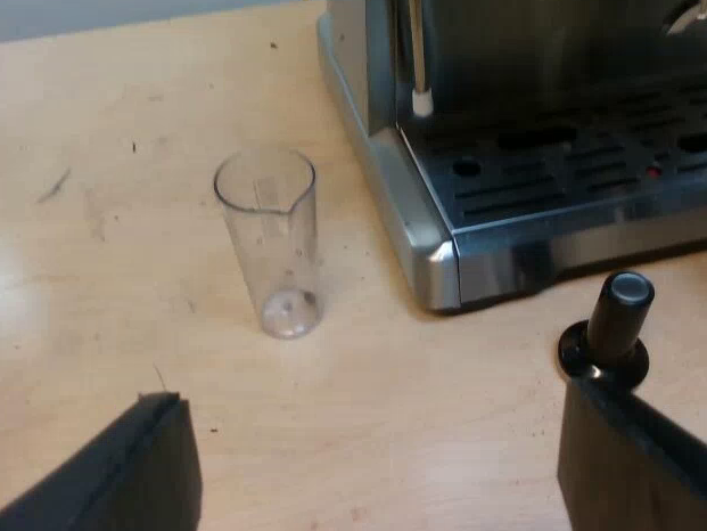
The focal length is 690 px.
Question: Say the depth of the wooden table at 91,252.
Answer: 47.9cm

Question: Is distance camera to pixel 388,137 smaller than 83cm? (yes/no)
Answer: Yes

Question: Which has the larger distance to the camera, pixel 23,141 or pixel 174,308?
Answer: Pixel 23,141

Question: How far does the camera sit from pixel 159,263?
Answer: 46.9cm

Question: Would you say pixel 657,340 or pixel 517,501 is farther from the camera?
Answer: Pixel 657,340

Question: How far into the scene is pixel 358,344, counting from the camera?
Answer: 41.6cm

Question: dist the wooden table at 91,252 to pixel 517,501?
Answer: 32.0cm

